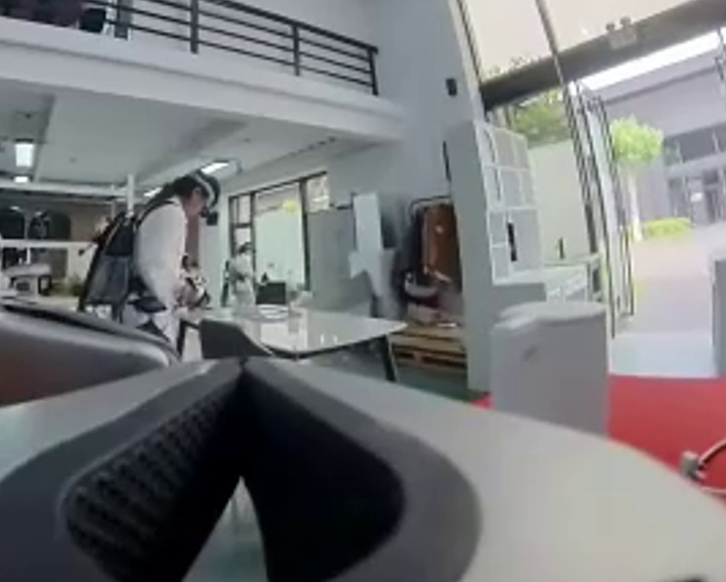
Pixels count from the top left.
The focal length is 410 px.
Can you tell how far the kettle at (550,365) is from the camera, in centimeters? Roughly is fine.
Around 45 centimeters.
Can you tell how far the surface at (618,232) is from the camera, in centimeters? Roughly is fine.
Around 338 centimeters.
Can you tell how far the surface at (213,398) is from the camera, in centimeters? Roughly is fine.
Around 10 centimeters.
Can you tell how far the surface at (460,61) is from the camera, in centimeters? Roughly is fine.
Around 346 centimeters.
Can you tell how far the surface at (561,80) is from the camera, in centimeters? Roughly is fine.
Around 322 centimeters.
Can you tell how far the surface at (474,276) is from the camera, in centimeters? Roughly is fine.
Around 267 centimeters.
